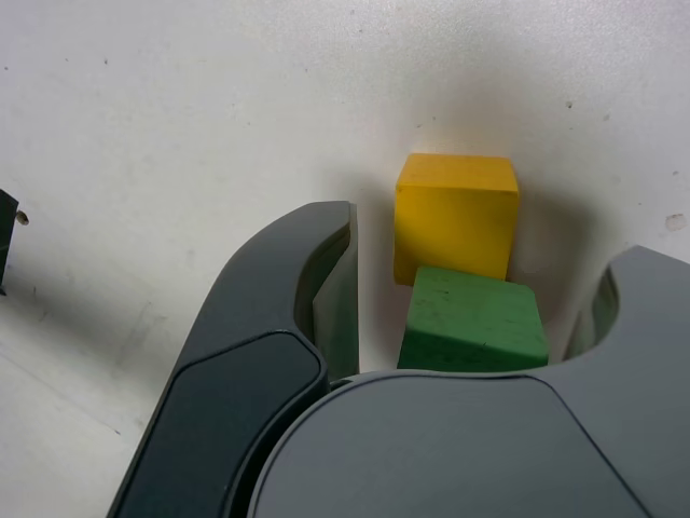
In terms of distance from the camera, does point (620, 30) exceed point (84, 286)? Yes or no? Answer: No.
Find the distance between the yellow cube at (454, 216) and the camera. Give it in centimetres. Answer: 13.9cm.
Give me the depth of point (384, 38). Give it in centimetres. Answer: 15.4cm.
